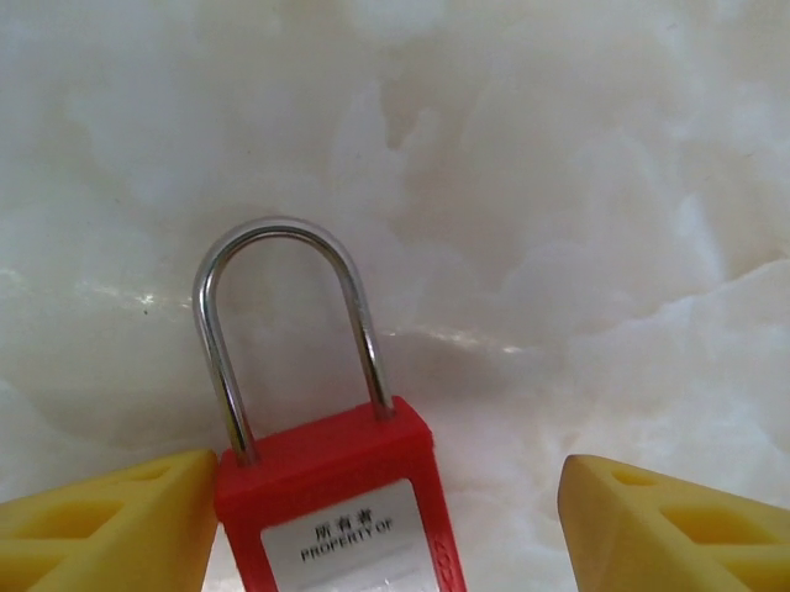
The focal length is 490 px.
Q: On which side, left or right, of the fingers is the red padlock near (328, 492)?
1. right
2. left
A: 2
Q: What's the z-distance of the red padlock near (328, 492) from the camera?
1. 83 mm
2. 58 mm
A: 1
